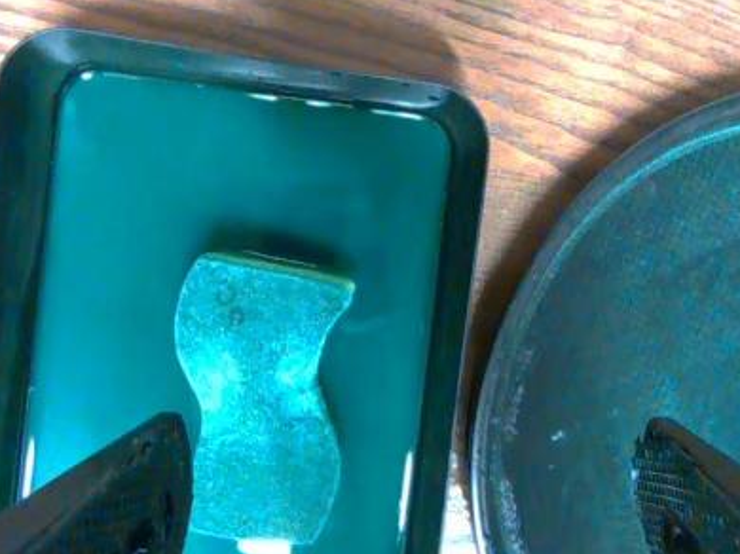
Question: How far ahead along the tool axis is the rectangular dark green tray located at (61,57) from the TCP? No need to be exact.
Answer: Close to 18 cm.

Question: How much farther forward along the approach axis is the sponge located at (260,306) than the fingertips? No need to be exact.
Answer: 14 cm from the fingertips.

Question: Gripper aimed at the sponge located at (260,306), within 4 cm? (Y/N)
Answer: N

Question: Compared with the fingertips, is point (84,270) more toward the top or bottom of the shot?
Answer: Point (84,270) is nearer the top of the shot than the fingertips.

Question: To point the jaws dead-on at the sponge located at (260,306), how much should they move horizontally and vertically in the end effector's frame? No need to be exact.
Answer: Go 6 cm left and 7 cm down.

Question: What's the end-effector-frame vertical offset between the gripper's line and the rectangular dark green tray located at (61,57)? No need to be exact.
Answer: Offset is 3 cm up.

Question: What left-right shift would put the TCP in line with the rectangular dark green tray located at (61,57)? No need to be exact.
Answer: It comes to 14 cm left.

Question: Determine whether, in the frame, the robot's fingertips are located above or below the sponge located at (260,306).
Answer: The robot's fingertips appear below the sponge located at (260,306) in the frame.

